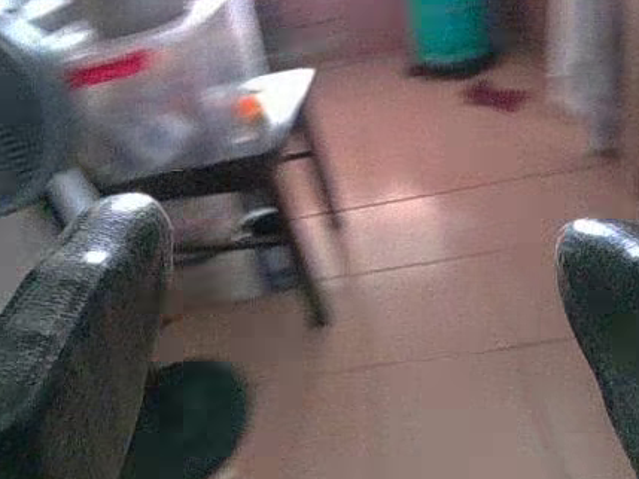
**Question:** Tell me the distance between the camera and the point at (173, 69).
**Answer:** around 940 mm

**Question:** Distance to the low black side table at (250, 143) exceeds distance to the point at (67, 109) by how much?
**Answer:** around 309 mm

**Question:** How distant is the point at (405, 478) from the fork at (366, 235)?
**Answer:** not in the image

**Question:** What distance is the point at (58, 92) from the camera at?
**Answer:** around 742 mm

